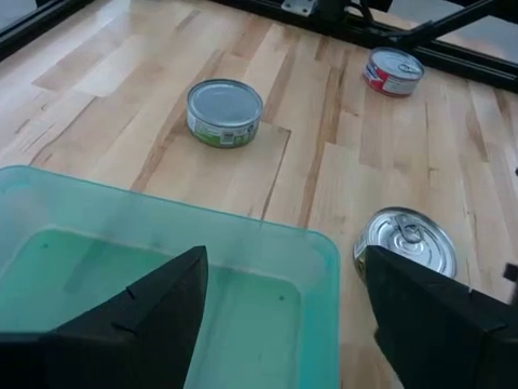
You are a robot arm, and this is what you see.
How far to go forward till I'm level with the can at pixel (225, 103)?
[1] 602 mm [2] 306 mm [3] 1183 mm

[2]

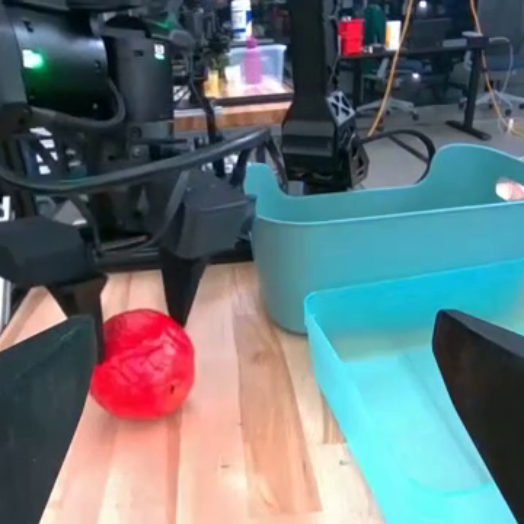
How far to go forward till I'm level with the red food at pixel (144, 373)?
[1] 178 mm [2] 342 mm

[1]

